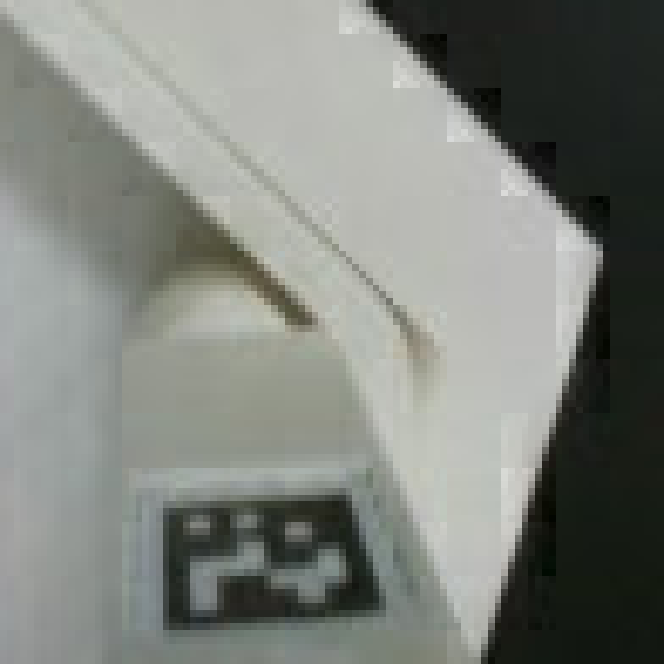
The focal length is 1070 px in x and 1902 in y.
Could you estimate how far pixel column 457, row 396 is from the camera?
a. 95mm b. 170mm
b

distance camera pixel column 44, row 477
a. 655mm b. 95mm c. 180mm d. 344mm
c

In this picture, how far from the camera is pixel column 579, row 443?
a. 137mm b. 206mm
b

